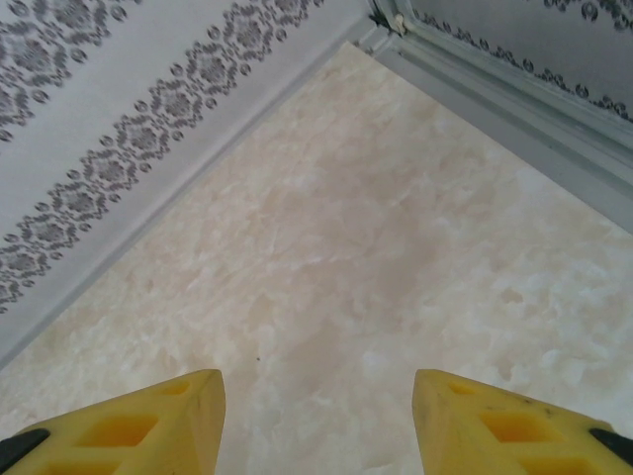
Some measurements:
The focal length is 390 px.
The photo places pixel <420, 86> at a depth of 39 centimeters.
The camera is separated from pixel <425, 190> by 33 centimeters.
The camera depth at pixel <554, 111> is 33 centimeters.
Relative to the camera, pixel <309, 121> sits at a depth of 44 centimeters.
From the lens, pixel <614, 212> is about 26 centimeters away.
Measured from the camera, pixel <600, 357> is 23 centimeters away.
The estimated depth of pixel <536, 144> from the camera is 31 centimeters.
